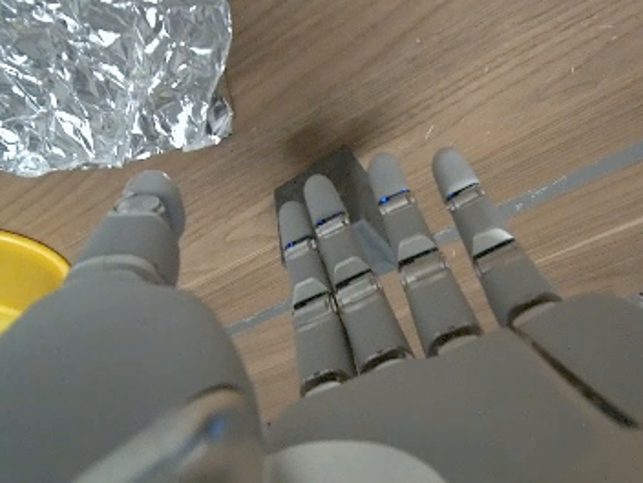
1. Tell me how far into the scene the small dark block at (346, 178) sits, measured from the camera. Measure in cm. Reply in plain English.
That's 22.9 centimeters.
2. The point at (578, 238) vs the point at (77, 209): how much deeper into the scene is the first, in cm? Reply in plain English.
Something like 10.5 centimeters.
3. Which one is deeper in the image, the point at (579, 288) or the point at (41, 258)? Reply in plain English.
The point at (579, 288) is the farther one.
